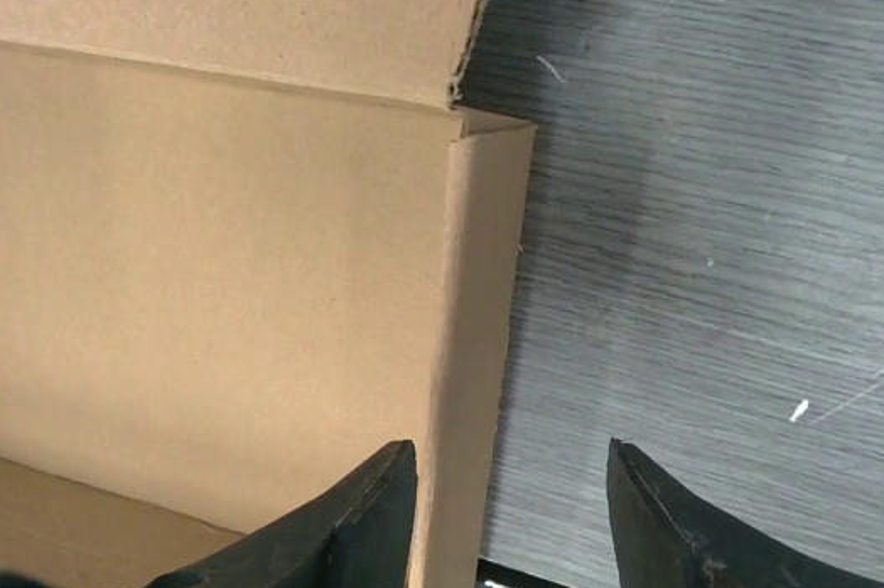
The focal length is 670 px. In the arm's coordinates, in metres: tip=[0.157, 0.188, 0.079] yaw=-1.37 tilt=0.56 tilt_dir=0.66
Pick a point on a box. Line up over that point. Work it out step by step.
Box: pixel (252, 223)
Going straight down, the gripper lands at: (568, 349)
Gap right in the picture ~ -0.110 m
Gap up in the picture ~ 0.037 m
Picture right, in the arm's axes = (cos(yaw), sin(yaw)) = (cos(-1.37), sin(-1.37)) = (0.199, -0.980)
Picture up, in the arm's axes = (-sin(yaw), cos(yaw)) = (0.980, 0.199)
Move = gap right * picture right + gap up * picture up = -0.110 * (0.199, -0.980) + 0.037 * (0.980, 0.199) = (0.014, 0.115) m
New position = tip + move = (0.157, 0.188) + (0.014, 0.115) = (0.171, 0.303) m
Distance to move = sqrt(0.014**2 + 0.115**2) = 0.116 m
Already lined up (within 0.02 m)? 0.116 >= 0.02, so no
